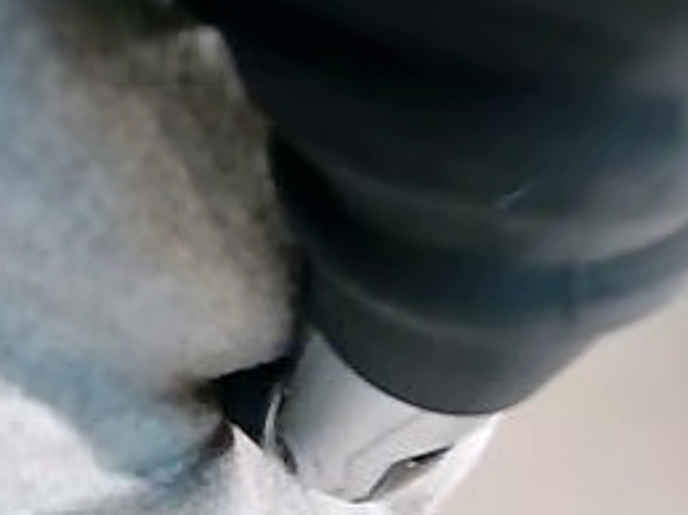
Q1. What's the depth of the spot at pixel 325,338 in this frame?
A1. around 0.085 meters

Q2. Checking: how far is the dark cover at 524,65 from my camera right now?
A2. around 0.059 meters

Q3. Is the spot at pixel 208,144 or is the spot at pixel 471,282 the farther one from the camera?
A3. the spot at pixel 208,144

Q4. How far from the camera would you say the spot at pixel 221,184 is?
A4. around 0.092 meters

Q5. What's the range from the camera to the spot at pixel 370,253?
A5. around 0.072 meters

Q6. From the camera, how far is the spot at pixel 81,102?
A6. around 0.089 meters

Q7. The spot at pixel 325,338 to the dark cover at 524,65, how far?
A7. around 0.036 meters

